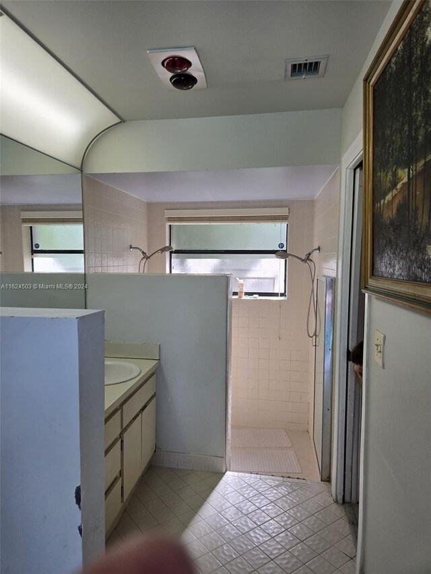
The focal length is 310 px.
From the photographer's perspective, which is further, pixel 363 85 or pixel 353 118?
pixel 353 118

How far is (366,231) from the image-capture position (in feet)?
3.92

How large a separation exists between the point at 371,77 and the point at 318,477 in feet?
8.08

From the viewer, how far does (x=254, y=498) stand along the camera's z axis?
77.0 inches

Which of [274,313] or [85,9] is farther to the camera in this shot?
[274,313]

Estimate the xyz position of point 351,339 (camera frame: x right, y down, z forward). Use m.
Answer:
(0.83, 0.32, 1.87)

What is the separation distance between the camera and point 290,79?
160cm

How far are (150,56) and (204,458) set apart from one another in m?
2.45

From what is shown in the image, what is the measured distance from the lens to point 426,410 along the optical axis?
79 centimetres

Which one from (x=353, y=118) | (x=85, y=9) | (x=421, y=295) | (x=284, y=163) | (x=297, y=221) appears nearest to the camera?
(x=421, y=295)

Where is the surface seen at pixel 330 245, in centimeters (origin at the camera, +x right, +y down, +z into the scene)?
(82, -29, 219)

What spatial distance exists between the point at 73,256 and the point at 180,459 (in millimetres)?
1681

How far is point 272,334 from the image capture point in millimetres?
3307

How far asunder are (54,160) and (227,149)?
3.81 ft

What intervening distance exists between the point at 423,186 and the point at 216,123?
162 centimetres

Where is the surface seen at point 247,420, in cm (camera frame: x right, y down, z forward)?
(35, 147, 338)

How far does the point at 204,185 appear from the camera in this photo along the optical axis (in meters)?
2.55

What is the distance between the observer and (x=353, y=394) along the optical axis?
1.87 meters

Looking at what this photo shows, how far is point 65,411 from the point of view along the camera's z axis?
34.9 inches

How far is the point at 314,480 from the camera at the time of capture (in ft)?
7.13

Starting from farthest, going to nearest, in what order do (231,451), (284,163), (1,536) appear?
(231,451) > (284,163) > (1,536)

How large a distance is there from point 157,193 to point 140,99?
44.1 inches

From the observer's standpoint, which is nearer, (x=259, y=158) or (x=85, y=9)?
(x=85, y=9)
